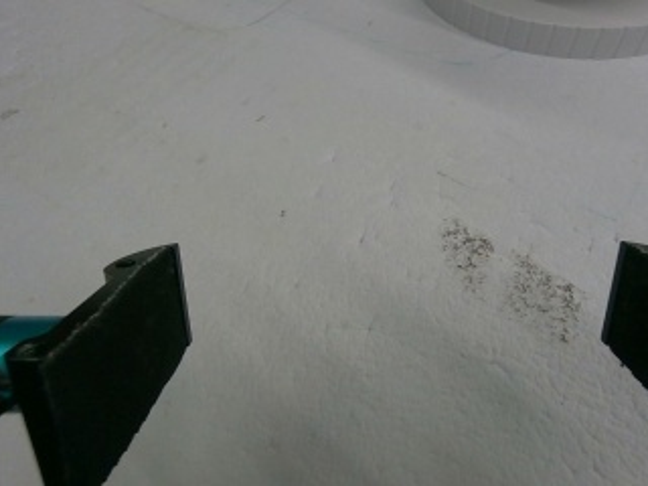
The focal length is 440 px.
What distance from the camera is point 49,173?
7.65 inches

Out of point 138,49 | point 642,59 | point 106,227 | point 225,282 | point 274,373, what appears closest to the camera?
point 274,373

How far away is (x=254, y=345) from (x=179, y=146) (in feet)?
0.333

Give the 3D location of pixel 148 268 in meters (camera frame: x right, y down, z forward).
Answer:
(-0.032, 0.005, 0.083)

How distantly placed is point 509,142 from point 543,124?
1.9cm

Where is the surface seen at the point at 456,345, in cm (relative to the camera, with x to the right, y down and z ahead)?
(4.0, 3.1, 13.0)

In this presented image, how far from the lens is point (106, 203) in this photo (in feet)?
0.591

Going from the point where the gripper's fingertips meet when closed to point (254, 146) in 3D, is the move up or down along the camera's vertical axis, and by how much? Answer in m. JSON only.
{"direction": "up", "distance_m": 0.049}

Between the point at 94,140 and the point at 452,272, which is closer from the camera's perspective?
the point at 452,272

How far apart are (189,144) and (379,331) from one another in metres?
0.119

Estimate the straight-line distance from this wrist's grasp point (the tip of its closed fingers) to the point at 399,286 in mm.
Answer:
34

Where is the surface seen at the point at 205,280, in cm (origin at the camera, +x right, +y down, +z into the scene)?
(-4.1, 1.3, 15.4)

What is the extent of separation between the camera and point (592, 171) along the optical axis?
161 millimetres

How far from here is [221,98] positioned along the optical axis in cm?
21.0

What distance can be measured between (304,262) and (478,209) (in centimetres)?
6.6

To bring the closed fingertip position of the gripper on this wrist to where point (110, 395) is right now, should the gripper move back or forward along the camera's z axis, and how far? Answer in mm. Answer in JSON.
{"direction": "back", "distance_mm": 41}

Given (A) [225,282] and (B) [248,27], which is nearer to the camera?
(A) [225,282]

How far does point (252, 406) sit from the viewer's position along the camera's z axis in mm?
128

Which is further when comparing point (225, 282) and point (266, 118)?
point (266, 118)

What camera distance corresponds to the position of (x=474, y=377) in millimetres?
124

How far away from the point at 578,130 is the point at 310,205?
11.3cm

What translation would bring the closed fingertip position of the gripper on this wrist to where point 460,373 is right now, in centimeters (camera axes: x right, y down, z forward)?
(2.5, 2.9, 1.3)

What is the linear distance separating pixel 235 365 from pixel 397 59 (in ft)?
0.528

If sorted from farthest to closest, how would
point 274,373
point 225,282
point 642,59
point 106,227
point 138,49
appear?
1. point 138,49
2. point 642,59
3. point 106,227
4. point 225,282
5. point 274,373

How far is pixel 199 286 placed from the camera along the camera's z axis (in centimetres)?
15.3

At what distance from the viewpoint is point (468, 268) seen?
0.144m

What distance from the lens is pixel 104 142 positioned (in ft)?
0.660
